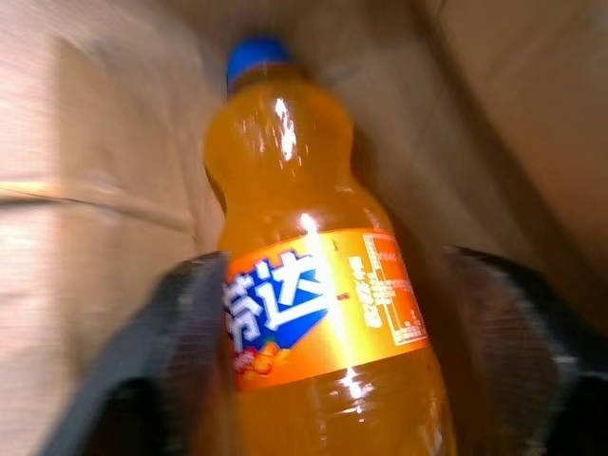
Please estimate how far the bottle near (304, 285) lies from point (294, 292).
0.3cm.
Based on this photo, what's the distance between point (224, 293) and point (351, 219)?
4.2cm.
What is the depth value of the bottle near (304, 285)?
10.1cm.
